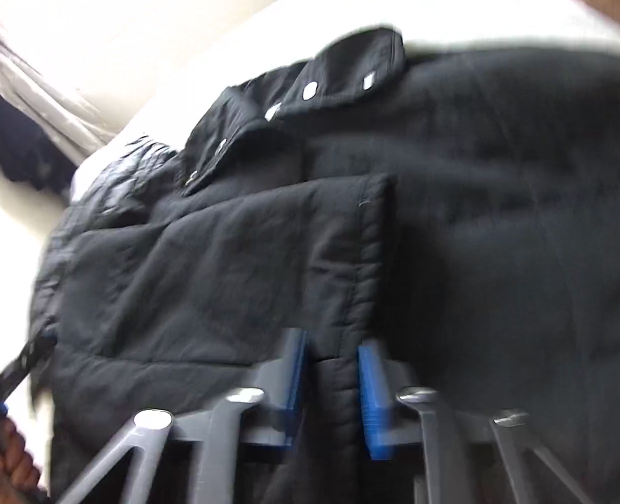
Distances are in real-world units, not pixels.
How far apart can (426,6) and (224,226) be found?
354 millimetres

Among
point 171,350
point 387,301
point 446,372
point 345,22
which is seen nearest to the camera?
point 446,372

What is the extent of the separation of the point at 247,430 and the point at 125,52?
7.739 feet

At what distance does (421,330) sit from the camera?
0.106m

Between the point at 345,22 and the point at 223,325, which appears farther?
the point at 345,22

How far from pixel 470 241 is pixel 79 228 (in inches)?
12.56

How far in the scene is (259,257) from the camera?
0.485 feet

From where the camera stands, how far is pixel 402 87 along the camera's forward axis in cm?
15.2

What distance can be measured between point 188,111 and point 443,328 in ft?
1.582

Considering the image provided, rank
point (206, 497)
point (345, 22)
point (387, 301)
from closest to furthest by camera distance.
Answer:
point (206, 497) < point (387, 301) < point (345, 22)

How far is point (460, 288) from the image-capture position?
10.4 centimetres

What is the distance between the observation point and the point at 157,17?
56.45 inches

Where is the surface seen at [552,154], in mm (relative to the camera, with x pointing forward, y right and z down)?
(100, 106, -43)

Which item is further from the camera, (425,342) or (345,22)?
(345,22)

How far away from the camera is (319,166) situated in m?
0.168

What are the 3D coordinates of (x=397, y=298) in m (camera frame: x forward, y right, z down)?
(0.118, 0.035, 0.018)

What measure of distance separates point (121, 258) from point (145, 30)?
2196mm

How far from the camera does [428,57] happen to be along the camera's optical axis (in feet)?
0.535

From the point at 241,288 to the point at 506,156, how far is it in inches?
5.50

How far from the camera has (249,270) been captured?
5.86 inches

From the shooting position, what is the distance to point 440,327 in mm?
102

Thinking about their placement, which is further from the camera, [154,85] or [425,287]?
[154,85]

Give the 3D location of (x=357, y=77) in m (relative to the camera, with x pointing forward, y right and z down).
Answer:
(0.172, 0.028, -0.112)
